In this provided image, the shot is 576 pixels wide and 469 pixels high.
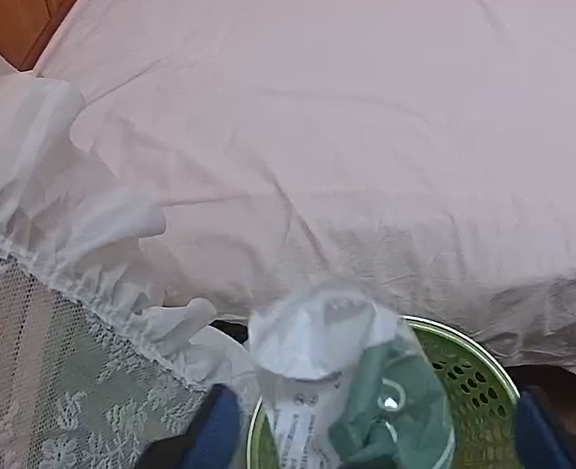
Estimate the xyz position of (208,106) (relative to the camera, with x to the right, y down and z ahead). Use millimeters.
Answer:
(-110, -172, 640)

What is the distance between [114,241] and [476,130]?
0.478 meters

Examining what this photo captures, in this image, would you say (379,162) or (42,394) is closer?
(42,394)

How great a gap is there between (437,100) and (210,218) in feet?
1.089

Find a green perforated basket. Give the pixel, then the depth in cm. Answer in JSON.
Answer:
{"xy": [499, 397], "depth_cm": 43.0}

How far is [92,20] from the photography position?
77.7 cm

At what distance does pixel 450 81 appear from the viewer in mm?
630

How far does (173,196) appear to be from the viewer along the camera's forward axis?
1.903ft

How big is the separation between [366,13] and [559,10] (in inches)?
14.04

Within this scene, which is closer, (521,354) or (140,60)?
(521,354)

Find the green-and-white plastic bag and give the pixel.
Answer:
[321,342]

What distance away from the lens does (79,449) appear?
0.864 ft

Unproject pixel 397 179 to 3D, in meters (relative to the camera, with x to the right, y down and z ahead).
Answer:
(0.126, -0.066, 0.559)

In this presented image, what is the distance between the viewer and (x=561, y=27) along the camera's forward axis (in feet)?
2.256

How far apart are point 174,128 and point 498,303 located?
461 mm

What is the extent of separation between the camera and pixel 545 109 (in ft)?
1.957

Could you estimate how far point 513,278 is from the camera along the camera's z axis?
19.67 inches

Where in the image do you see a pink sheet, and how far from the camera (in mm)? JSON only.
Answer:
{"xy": [424, 81], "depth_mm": 634}

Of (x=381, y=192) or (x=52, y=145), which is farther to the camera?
(x=381, y=192)

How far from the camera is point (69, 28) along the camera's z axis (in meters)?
0.779
